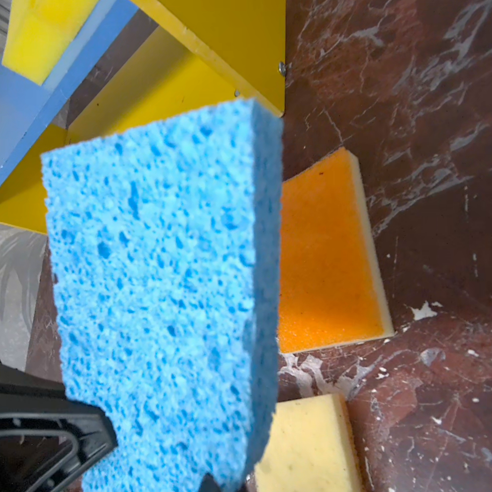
Which side of the light blue sponge at pixel (162,203), right or left, should a spoon go if it must sit between the light blue sponge at pixel (162,203) and the shelved orange sponge at pixel (335,310) in the picture?
Answer: Right.
In a depth map coloured red for near and blue for far, would the shelved orange sponge at pixel (335,310) be redder than the light blue sponge at pixel (162,203)?
Answer: No.
Would cropping away the right half of the photo leave the light blue sponge at pixel (162,203) in it?
Answer: Yes.
If an ultrasonic sensor beside the lens pinged both, which echo would return first: the shelved orange sponge at pixel (335,310) or the light blue sponge at pixel (162,203)?
Answer: The light blue sponge.
